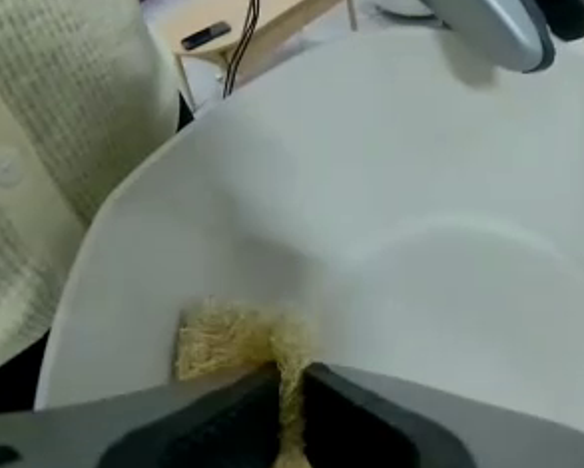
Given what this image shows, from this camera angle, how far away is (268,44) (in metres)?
0.97

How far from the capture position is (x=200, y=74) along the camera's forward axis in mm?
1511

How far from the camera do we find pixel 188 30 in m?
0.92

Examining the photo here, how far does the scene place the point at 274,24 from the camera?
91.9 cm

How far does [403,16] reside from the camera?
4.997ft

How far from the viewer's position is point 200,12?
0.97 meters

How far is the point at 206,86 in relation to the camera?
4.780ft
